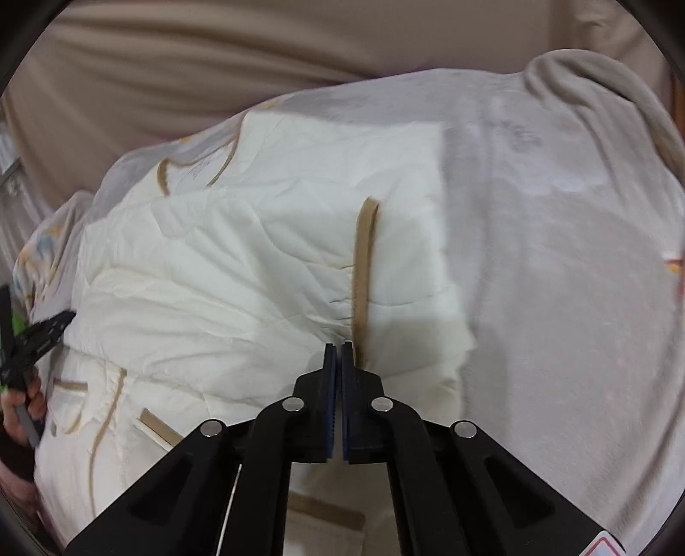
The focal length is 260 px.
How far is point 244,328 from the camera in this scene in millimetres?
153

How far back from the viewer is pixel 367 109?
26.4cm

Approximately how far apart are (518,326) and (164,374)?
9.13 inches

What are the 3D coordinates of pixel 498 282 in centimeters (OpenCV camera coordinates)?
(9.6, -0.3, 14.2)

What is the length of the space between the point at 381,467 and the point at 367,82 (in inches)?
17.26

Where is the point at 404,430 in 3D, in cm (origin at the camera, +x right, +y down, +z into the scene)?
(1.8, 4.0, 6.5)

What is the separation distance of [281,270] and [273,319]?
29 mm

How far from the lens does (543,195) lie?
162 millimetres

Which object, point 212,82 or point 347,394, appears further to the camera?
point 212,82

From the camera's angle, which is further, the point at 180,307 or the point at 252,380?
the point at 180,307

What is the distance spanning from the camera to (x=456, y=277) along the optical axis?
5.99 inches

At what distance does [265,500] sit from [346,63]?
1.560ft

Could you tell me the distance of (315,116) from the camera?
0.925ft

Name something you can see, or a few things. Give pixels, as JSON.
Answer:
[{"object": "cream quilted garment", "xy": [240, 265]}]

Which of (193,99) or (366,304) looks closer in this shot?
(366,304)

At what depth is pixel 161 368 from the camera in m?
0.15

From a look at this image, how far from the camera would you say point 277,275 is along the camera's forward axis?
0.15 metres

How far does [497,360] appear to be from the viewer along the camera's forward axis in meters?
0.12
